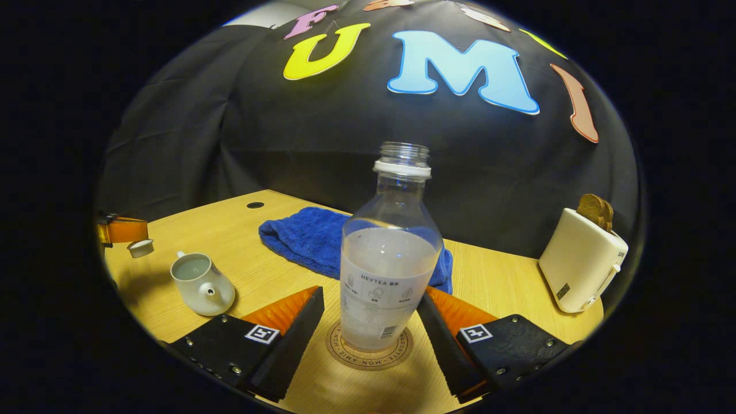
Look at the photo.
How far from the camera would you say pixel (298, 333) is?
(A) 22.0 centimeters
(B) 12.9 centimeters
(C) 7.6 centimeters
-> C
Estimate depth: pixel (420, 219).
(A) 19.2 centimeters
(B) 4.2 centimeters
(C) 8.9 centimeters
(D) 41.3 centimeters
-> C
Find the distance between pixel (420, 219) and pixel (298, 333).
(A) 10.0 centimeters
(B) 3.3 centimeters
(C) 5.7 centimeters
-> A
Tell me the distance between the camera and pixel (382, 110).
(A) 20.8 centimeters
(B) 35.4 centimeters
(C) 103.1 centimeters
(D) 60.4 centimeters
-> B
Is pixel (526, 218) more than 10 centimeters from where the picture was taken?
(A) No
(B) Yes
-> B
Pixel (248, 233) closer than 13 centimeters to the lens?
(A) No
(B) Yes
-> A
What is the distance between the camera and pixel (375, 333)?
(A) 36.7 centimeters
(B) 10.2 centimeters
(C) 19.4 centimeters
-> B
Between pixel (526, 218) and pixel (248, 233), how far is it?
(A) 60.9 centimeters
(B) 505.6 centimeters
(C) 249.8 centimeters
(D) 123.4 centimeters
-> A
